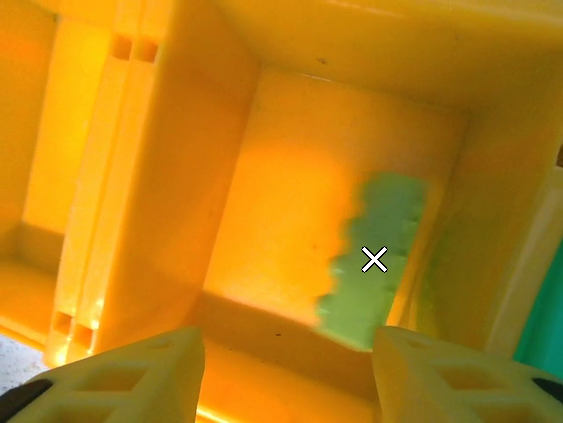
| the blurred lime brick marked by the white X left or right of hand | Right. |
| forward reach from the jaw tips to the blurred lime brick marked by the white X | 6 centimetres. |
